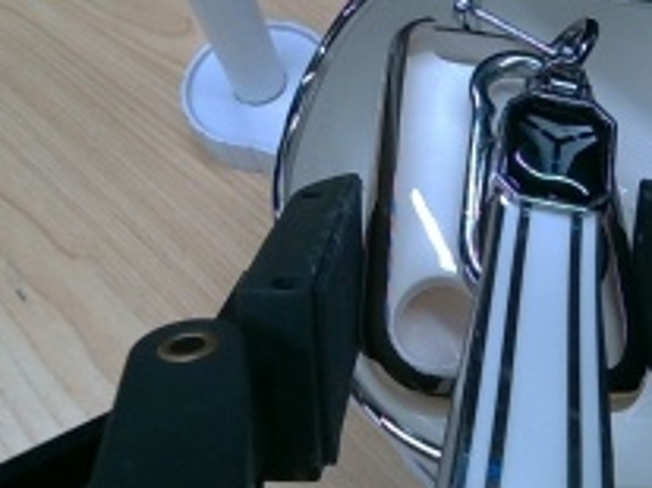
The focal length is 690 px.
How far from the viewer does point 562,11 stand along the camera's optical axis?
4.85 inches

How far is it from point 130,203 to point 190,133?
3.4 cm

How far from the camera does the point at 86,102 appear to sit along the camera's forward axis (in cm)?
29.0

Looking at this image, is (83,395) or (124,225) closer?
(83,395)

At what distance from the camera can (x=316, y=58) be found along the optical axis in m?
0.153

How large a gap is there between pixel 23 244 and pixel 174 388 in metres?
0.222

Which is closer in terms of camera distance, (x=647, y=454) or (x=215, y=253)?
(x=647, y=454)

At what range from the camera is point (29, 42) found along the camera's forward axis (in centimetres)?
31.1

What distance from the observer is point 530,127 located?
0.305 ft

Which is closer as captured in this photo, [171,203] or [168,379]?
[168,379]

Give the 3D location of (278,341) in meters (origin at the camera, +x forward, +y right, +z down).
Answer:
(0.075, -0.005, 0.010)

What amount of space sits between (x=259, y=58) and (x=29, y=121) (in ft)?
0.355

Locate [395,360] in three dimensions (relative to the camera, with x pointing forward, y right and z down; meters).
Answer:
(0.090, 0.009, 0.015)

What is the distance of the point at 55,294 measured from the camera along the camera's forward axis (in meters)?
0.255

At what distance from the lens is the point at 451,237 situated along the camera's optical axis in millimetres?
94

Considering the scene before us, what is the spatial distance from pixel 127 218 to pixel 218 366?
8.05 inches

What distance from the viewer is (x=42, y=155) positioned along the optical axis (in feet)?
0.927

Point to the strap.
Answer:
(533,432)
